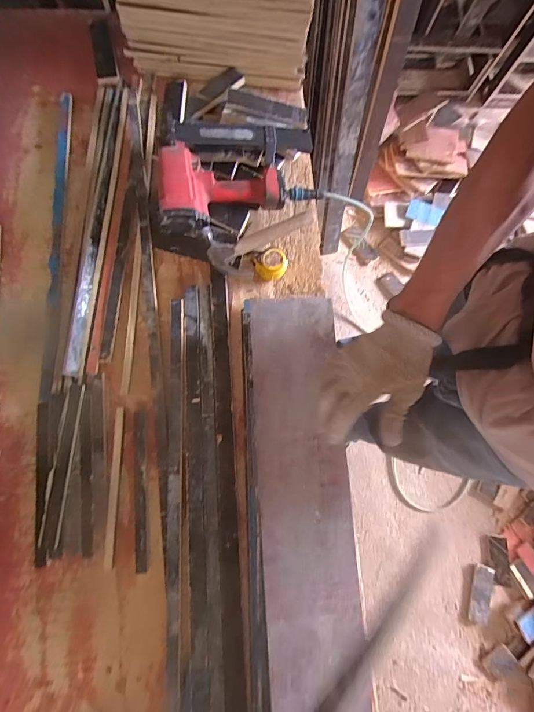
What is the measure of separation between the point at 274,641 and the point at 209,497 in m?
0.241

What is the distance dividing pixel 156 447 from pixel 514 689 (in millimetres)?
1554

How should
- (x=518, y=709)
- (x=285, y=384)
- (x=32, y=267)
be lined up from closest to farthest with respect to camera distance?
(x=285, y=384) < (x=32, y=267) < (x=518, y=709)

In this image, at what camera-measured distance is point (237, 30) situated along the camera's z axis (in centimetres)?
71.8

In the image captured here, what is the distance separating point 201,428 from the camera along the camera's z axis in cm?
64.8

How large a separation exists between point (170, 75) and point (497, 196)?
33.04 inches

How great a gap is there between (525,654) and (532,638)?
61 millimetres

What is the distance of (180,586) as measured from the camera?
23.56 inches

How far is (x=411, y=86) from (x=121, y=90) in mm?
1549

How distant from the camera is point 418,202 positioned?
1512 mm

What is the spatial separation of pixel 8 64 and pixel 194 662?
129.6cm

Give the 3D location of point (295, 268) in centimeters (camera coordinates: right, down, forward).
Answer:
(6.3, -19.4, 74.8)

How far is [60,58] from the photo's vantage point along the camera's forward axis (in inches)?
30.52

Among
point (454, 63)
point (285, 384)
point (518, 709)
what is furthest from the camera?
point (454, 63)

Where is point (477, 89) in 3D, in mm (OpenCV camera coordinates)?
(1019, -1291, 1640)

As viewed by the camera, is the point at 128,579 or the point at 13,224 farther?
the point at 13,224

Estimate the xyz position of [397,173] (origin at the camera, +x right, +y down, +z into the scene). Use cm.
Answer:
(57.9, -81.3, 150.9)

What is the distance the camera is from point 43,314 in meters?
0.700

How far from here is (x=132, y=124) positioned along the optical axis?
28.96 inches

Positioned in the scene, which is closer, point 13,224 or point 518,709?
point 13,224

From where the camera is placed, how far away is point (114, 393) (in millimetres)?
661

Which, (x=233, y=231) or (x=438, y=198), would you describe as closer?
(x=233, y=231)

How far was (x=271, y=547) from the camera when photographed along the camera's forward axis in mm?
558
